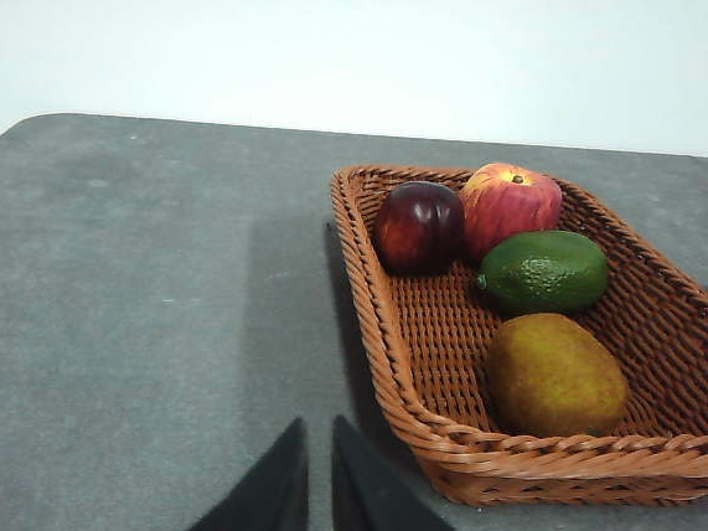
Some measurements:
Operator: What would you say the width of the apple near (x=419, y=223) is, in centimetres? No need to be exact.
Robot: 6 cm
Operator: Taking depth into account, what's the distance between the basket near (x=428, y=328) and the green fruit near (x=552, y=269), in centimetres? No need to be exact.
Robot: 8 cm
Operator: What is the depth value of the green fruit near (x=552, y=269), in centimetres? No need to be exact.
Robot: 34 cm
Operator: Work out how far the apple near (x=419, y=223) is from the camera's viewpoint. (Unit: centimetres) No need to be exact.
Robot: 37 cm
